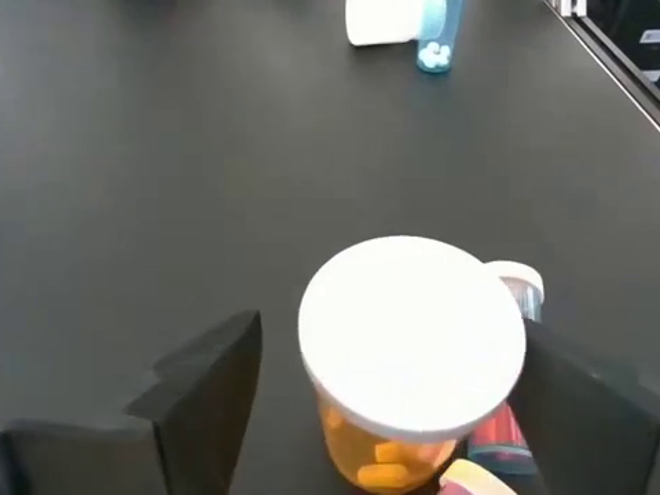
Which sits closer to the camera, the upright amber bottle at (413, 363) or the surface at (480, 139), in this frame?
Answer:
The upright amber bottle at (413, 363).
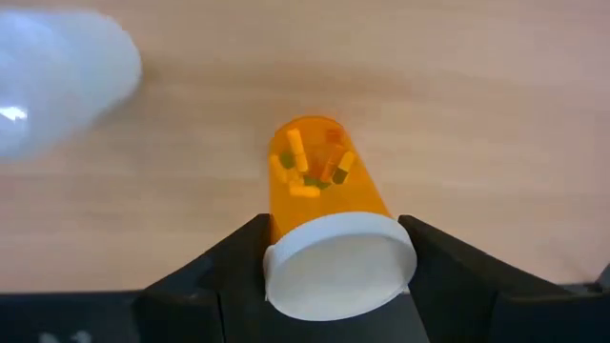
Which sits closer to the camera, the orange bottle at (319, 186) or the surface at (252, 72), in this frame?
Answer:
The orange bottle at (319, 186).
